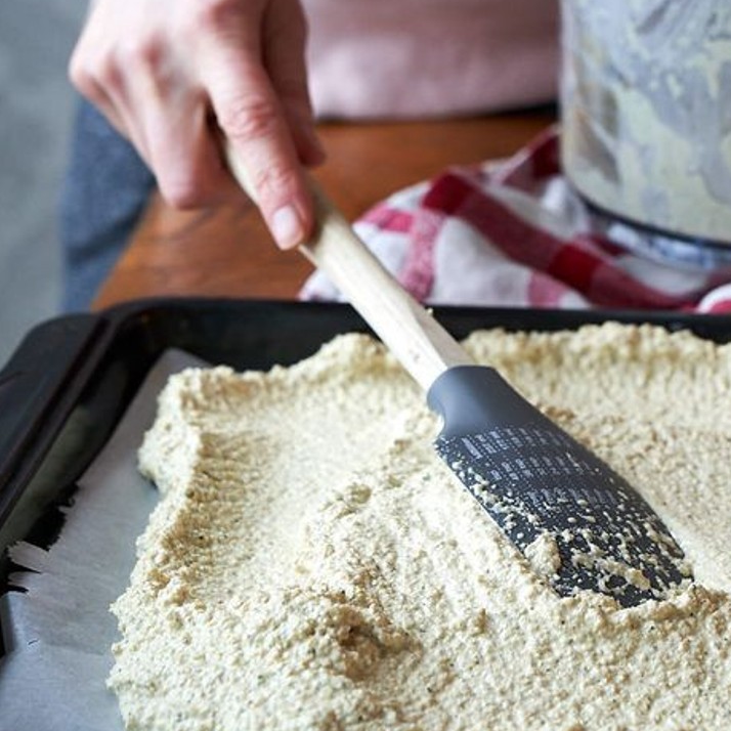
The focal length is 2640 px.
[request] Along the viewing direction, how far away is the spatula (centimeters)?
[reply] Approximately 86.9 cm.
